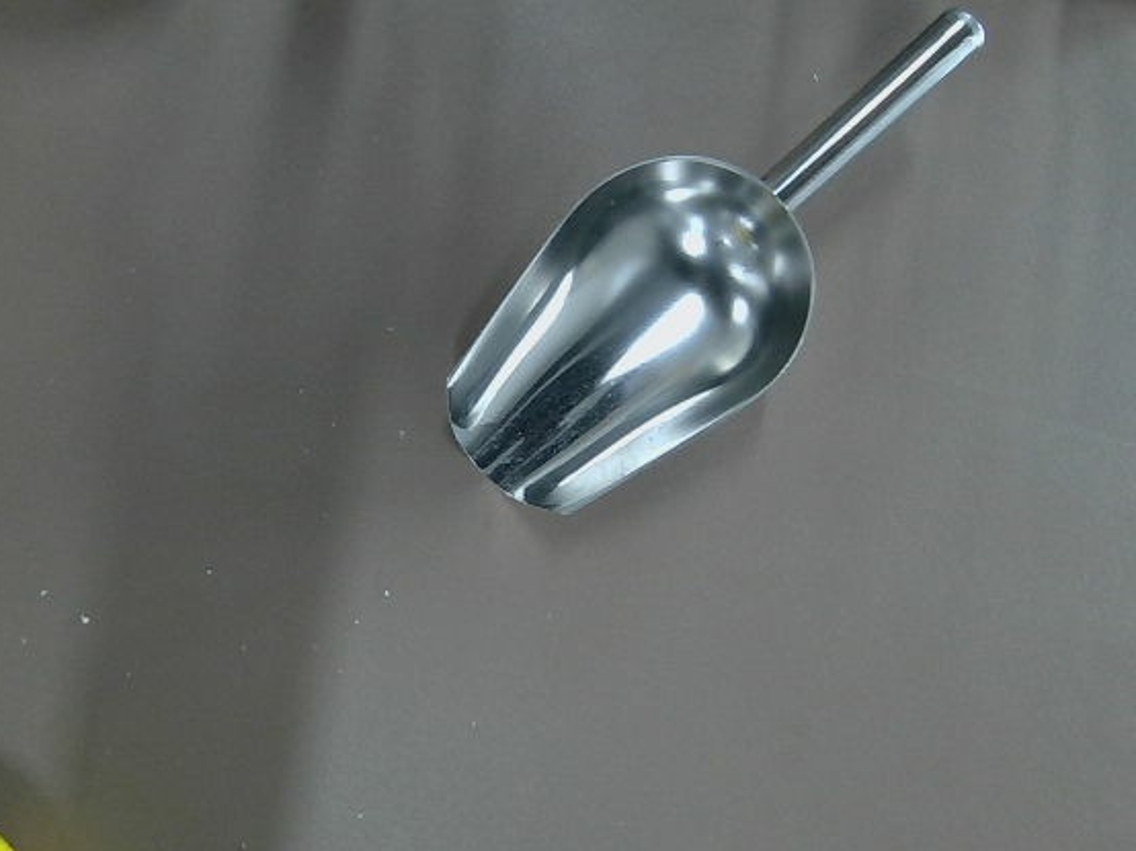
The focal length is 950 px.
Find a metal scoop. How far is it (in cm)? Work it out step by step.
Location: (659, 308)
Edge pixels: (633, 166), (806, 310)
Apparent size = √((806 - 633)² + (310 - 166)²) = 225 px
True size ≈ 8.2 cm
Distance from the camera = focal length × true size / apparent size = 950 × 8.2 / 225 = 34.6 cm
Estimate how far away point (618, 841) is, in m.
0.375
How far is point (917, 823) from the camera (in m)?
0.379
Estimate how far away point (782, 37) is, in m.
0.392
